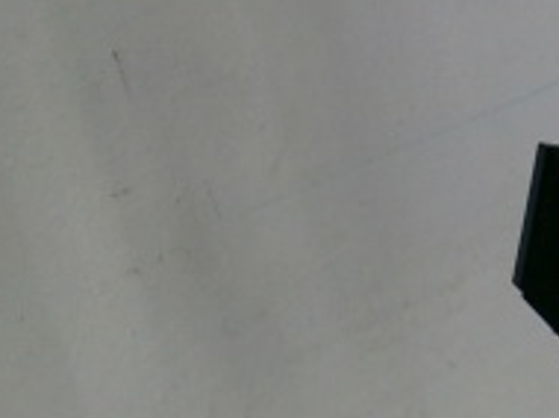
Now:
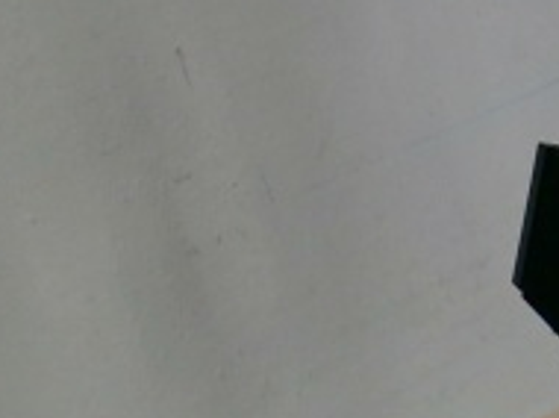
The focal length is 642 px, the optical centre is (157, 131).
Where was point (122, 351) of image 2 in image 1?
[56, 373]
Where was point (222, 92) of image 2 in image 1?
[164, 100]
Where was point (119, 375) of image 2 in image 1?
[53, 396]
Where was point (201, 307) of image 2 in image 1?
[141, 328]
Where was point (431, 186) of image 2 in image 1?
[398, 202]
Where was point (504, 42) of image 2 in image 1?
[490, 42]
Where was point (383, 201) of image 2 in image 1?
[345, 218]
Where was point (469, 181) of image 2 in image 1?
[442, 196]
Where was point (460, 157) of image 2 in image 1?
[433, 170]
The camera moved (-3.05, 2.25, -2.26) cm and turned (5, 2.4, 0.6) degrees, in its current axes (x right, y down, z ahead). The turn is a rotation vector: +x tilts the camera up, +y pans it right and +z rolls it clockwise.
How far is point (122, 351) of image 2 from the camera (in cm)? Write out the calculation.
In image 1: (56, 373)
Lens distortion: small
With the camera's turn undone = (56, 373) rotated by (-5, -2.4, -0.6) degrees = (27, 443)
Disparity in x = 27 − 122 = -95 px
Pixels from centre = 27 − 157 = -130 px
Depth = (focal length × move right − pixels from centre × move ahead) ÷ disparity = (642 × (-3.05) − (-130) × (-2.26)) ÷ (-95) = (-1958.1 − 293.8) ÷ (-95) = -2251.9 ÷ (-95) = 23.7 cm
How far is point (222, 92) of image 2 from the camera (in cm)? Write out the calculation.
In image 1: (164, 100)
Lens distortion: small
With the camera's turn undone = (164, 100) rotated by (-5, -2.4, -0.6) degrees = (137, 156)
Disparity in x = 137 − 222 = -85 px
Pixels from centre = 137 − 157 = -20 px
Depth = (focal length × move right − pixels from centre × move ahead) ÷ disparity = (642 × (-3.05) − (-20) × (-2.26)) ÷ (-85) = (-1958.1 − 45.2) ÷ (-85) = -2003.3 ÷ (-85) = 23.6 cm
